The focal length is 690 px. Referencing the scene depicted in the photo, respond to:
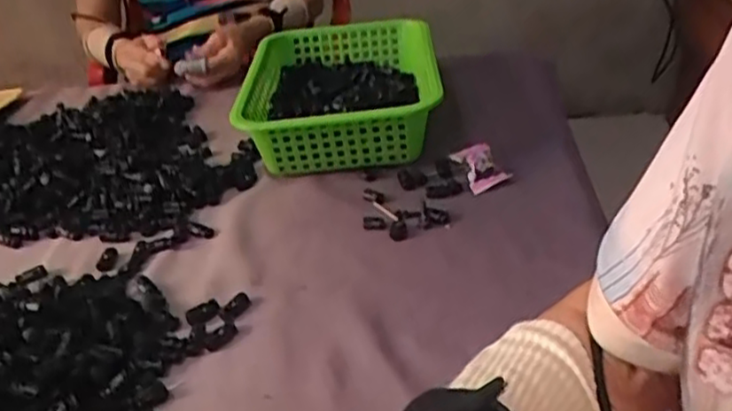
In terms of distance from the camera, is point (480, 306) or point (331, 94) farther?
point (331, 94)

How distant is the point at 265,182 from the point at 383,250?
195mm

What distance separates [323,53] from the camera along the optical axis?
38.20 inches

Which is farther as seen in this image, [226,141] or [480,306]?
[226,141]

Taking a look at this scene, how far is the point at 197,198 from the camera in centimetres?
71.6

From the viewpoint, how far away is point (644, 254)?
11.89 inches

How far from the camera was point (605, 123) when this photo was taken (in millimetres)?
2040

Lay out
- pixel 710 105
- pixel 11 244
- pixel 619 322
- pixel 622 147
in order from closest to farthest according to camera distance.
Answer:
pixel 710 105, pixel 619 322, pixel 11 244, pixel 622 147

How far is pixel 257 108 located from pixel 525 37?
3.475 ft

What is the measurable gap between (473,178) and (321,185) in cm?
15.8

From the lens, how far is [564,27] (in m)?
1.70

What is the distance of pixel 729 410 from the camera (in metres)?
0.29

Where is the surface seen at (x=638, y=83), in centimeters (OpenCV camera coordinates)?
(77.2, -34.6, 197.9)

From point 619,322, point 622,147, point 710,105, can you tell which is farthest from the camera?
point 622,147

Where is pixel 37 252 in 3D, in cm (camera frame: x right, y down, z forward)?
(-32.1, 4.5, 67.1)

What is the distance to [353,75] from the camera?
89.1cm

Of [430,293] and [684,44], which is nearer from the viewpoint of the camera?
[430,293]

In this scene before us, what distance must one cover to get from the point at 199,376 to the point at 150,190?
10.37 inches

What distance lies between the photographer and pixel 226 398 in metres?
0.49

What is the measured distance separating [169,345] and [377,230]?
0.712ft

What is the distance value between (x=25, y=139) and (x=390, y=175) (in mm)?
445

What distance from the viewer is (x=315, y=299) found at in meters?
0.58

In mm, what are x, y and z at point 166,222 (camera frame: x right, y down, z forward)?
(-200, 17, 689)
